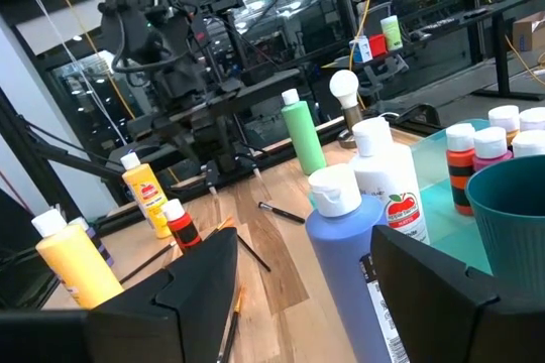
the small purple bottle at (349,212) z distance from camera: 19.3 cm
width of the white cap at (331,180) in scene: 2.6 cm
